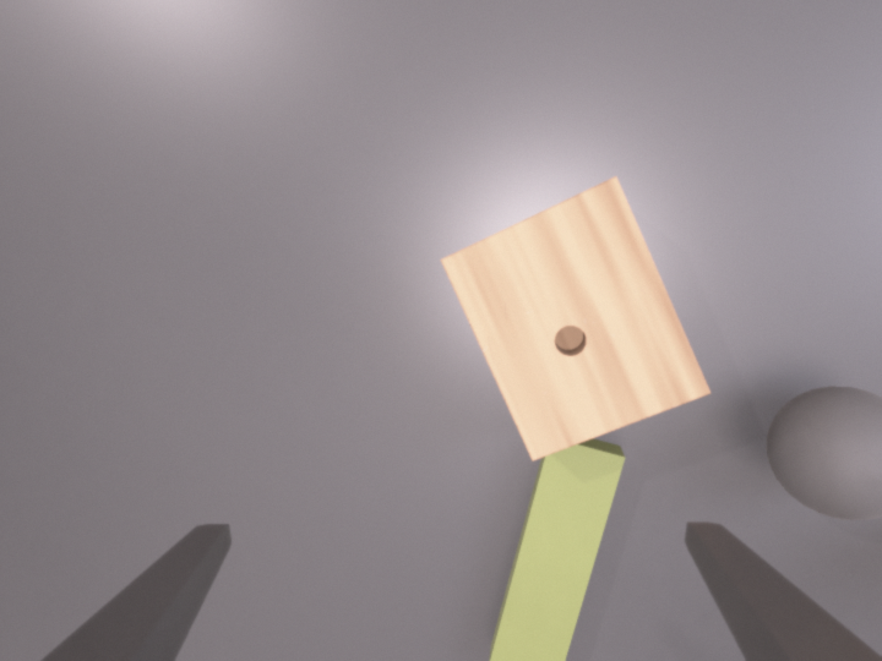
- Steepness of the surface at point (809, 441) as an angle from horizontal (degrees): 53 deg
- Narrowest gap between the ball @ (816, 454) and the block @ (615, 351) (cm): 2.9 cm
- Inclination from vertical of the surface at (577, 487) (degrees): 90 deg
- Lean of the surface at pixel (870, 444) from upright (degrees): 66 deg
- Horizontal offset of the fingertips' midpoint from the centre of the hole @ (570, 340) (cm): 3.3 cm
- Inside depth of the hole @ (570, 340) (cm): 1.3 cm
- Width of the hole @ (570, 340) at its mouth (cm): 1.0 cm
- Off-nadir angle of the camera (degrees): 12 deg
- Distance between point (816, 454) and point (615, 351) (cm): 6.7 cm
